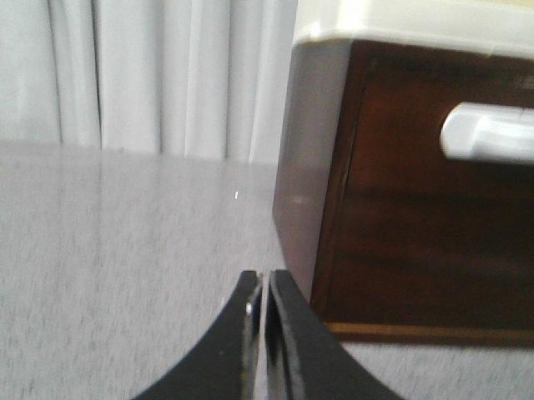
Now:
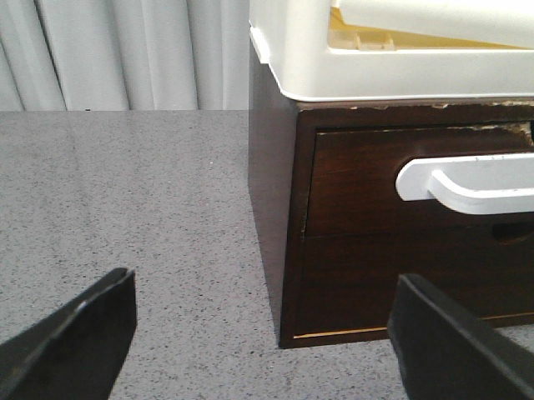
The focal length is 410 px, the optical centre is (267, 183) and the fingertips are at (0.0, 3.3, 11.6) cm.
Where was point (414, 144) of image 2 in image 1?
[460, 90]
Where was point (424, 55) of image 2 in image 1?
out of view
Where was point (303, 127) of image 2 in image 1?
[356, 56]
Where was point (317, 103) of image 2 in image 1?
[370, 35]
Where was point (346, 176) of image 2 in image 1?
[392, 120]
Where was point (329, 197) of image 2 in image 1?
[374, 143]
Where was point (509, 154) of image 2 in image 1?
out of view
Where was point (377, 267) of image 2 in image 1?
[418, 241]
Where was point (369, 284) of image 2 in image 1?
[408, 263]
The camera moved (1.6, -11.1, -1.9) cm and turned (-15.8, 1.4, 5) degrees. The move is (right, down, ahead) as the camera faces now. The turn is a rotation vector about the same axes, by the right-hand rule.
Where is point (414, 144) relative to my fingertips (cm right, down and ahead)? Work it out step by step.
Same point in image 1: (460, 90)
Lens distortion: small
Corrected for the turn = (460, 90) rotated by (15.8, -1.4, -5) degrees = (454, -57)
Shift in y = -57 - 144 = -201 px
Pixels from centre = -57 - 183 = -240 px
Depth = (focal length × move down - pixels from centre × move ahead) / shift = (410 × (-11.1) - (-240) × (-1.9)) / (-201) = (-4551 - 456) / (-201) = -5007 / (-201) = 24.9 cm
Right of the camera = (x - centre x) × depth / focal length = (414 - 267) × 24.9 / 410 = 8.9 cm
Down from the camera = (y - centre y) × depth / focal length = (144 - 183) × 24.9 / 410 = -2.4 cm
From the fingertips = (right, down, depth) - fingertips = (8.9, -2.4, 24.9) - (0.0, 3.3, 11.6) = (8.9, -5.7, 13.3) cm
Between the fingers? no
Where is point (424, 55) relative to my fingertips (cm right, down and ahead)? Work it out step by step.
Same point in image 1: out of view, so can't triangulate
Estimated depth ≈ 22.7 cm
Right of the camera = (x - centre x) × depth / focal length = (424 - 267) × 22.7 / 410 = 8.7 cm
Down from the camera = (y - centre y) × depth / focal length = (55 - 183) × 22.7 / 410 = -7.1 cm
From the fingertips = (right, down, depth) - fingertips = (8.7, -7.1, 22.7) - (0.0, 3.3, 11.6) = (8.7, -10.4, 11.1) cm
Between the fingers? no
